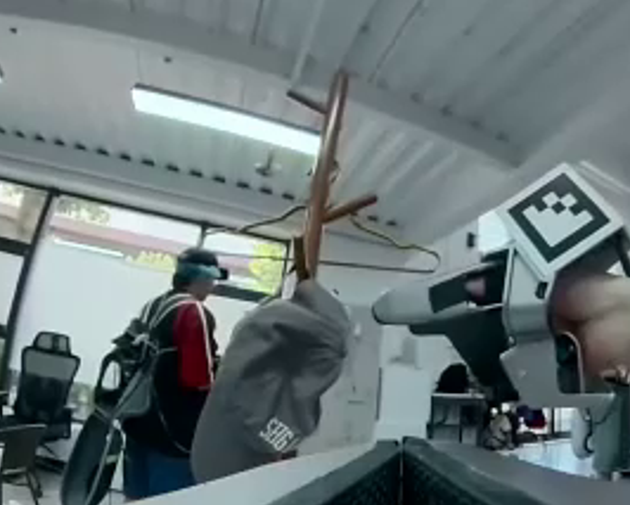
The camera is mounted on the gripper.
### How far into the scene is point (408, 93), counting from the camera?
2.19 m.

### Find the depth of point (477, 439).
3.51 m.

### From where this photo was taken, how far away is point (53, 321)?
3.31 m.

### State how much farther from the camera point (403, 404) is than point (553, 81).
1.36 m.

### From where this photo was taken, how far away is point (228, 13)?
1.84 m.

